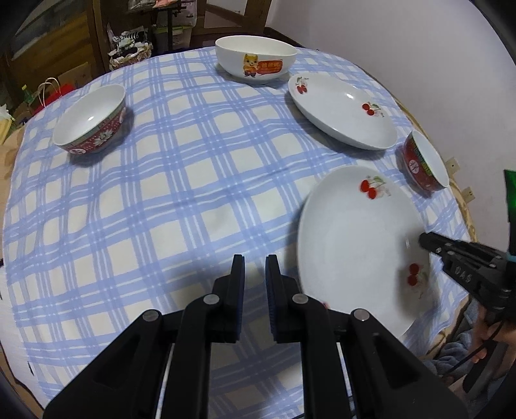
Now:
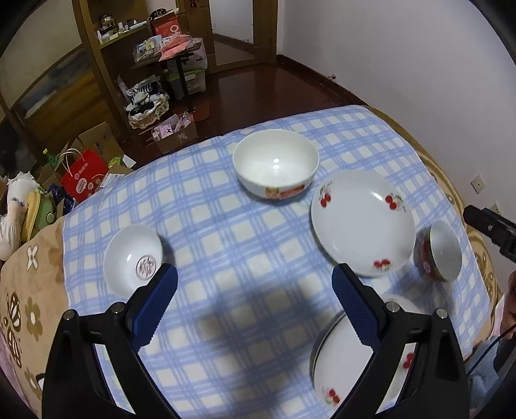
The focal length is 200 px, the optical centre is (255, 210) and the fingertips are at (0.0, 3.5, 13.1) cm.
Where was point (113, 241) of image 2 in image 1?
[76, 104]
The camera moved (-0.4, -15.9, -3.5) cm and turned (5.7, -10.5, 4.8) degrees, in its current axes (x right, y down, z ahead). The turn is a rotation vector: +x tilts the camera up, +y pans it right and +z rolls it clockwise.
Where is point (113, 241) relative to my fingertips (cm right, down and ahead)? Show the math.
In image 1: (76, 104)
Lens distortion: too large to triangulate
Depth ≈ 25.1 cm
Right of the camera ≈ -22.2 cm
Down from the camera ≈ 5.0 cm
From the fingertips = (right, down, depth) - fingertips = (-22.2, 5.0, 25.1) - (0.0, 3.5, 13.1) = (-22.2, 1.5, 12.0) cm
Between the fingers? no
